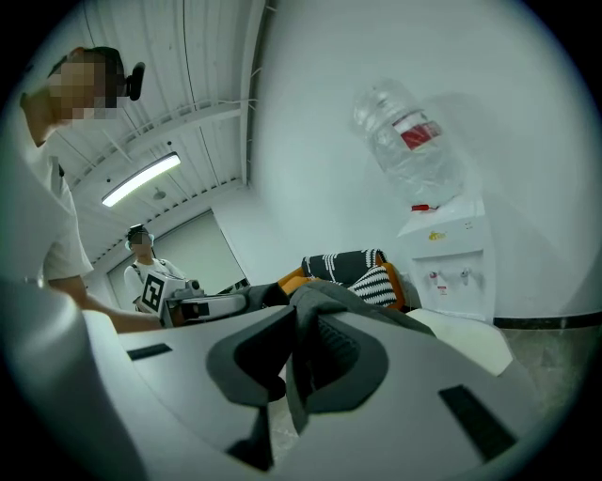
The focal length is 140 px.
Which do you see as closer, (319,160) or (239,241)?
(319,160)

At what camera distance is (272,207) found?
8.638ft

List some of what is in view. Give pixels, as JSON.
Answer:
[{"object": "backpack", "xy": [309, 305]}]

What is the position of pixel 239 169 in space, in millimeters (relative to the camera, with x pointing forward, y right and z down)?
(2935, -1405, -1579)

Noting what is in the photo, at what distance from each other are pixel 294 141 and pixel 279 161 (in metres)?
0.464

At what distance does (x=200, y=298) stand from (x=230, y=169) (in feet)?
10.865

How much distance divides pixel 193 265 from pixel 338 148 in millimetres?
3558

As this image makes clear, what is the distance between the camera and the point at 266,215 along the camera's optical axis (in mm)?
3257

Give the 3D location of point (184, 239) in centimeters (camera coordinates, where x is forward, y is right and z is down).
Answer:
(281.0, -273.4, 3.0)

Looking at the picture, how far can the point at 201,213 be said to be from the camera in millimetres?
3030

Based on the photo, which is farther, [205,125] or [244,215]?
[244,215]

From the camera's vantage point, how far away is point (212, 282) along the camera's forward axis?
2858 mm

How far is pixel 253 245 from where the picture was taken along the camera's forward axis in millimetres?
3071

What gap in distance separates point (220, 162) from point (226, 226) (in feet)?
4.600

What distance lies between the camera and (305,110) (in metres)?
0.895

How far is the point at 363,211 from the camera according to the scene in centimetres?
96.4

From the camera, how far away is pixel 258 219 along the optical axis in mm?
3201

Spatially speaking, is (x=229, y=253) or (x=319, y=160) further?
(x=229, y=253)
